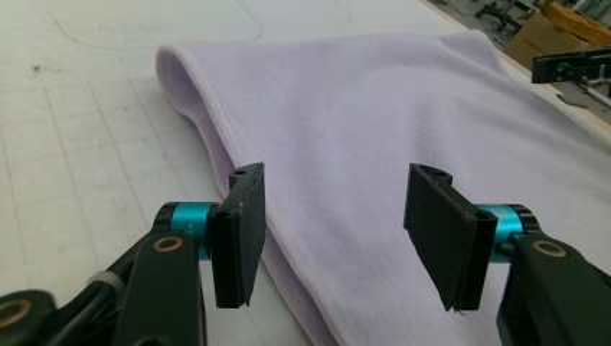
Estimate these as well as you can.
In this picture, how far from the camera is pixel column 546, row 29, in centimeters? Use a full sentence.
From the viewpoint of this photo, pixel column 546, row 29 is 217.5 centimeters away.
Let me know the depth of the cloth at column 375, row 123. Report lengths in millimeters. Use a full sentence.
The distance from the camera to the cloth at column 375, row 123 is 215 millimeters.
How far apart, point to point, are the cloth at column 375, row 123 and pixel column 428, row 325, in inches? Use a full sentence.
The actual distance between the cloth at column 375, row 123 and pixel column 428, row 325 is close to 5.2 inches.
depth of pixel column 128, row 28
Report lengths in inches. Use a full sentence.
Looking through the camera, pixel column 128, row 28 is about 8.5 inches away.
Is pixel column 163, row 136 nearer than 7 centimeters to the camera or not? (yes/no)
No
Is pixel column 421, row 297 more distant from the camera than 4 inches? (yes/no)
Yes
